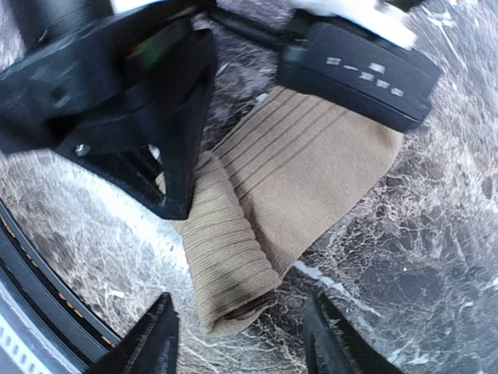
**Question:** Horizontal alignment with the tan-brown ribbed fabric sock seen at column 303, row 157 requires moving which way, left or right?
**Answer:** right

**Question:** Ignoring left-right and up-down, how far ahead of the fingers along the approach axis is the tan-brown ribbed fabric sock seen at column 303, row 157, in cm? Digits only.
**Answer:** 7.8

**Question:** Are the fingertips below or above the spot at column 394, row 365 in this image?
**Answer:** above

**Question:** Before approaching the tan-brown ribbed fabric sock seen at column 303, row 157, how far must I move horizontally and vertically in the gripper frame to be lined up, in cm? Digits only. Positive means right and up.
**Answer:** (3.4, 3.9)

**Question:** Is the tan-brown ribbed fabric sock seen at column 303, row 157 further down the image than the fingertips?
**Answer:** no

